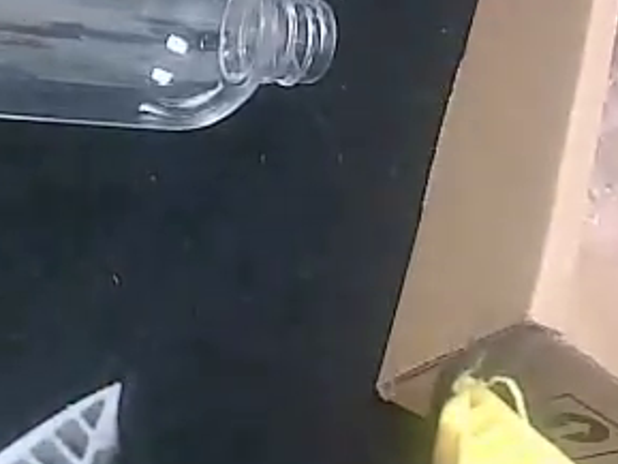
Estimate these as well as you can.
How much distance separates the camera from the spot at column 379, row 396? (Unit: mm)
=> 212 millimeters
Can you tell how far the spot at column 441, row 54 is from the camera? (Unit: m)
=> 0.261 meters
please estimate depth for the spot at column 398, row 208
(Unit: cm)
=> 23.4 centimeters
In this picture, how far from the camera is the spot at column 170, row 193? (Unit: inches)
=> 8.0 inches
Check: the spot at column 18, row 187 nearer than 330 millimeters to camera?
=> yes
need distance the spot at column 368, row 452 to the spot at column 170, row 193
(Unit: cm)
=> 6.9 centimeters
